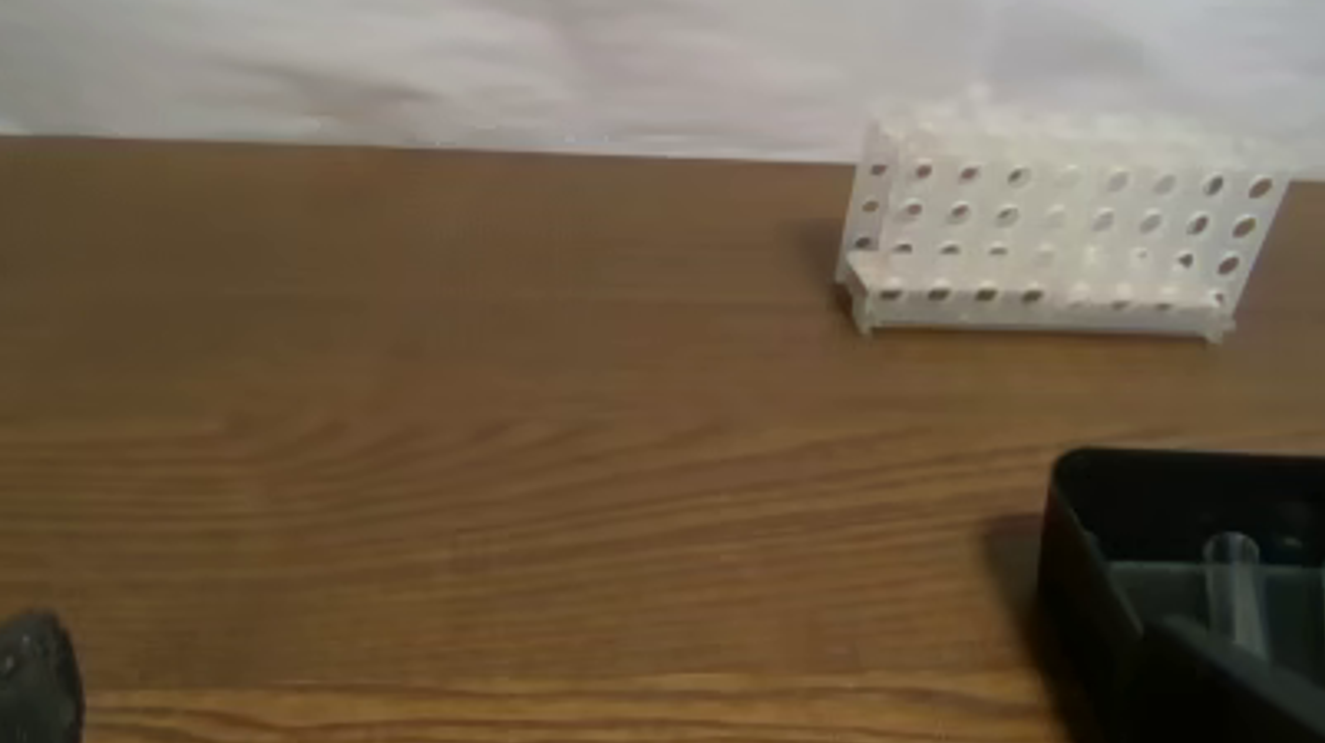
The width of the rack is 98 millimeters.
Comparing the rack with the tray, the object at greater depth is the rack.
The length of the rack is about 191 millimeters.
